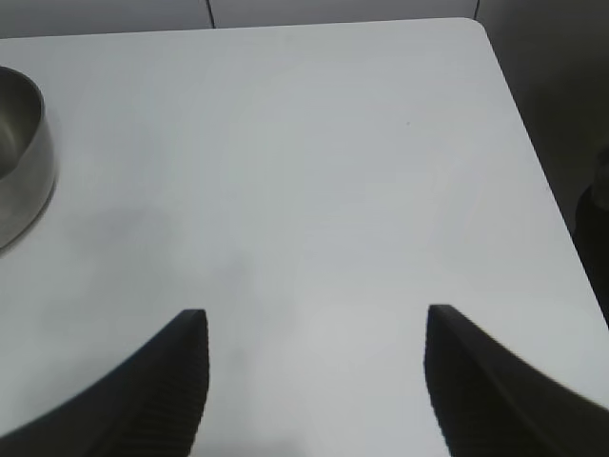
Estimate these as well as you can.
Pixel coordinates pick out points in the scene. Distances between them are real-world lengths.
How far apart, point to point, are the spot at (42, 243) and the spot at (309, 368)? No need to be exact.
251 mm
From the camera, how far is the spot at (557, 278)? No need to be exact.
386 mm
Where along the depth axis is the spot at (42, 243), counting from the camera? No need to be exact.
415 mm
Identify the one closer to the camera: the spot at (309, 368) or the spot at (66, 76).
The spot at (309, 368)
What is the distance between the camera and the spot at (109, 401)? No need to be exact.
79 mm
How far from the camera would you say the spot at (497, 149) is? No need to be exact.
481 mm
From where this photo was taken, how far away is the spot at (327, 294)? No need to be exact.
380 mm
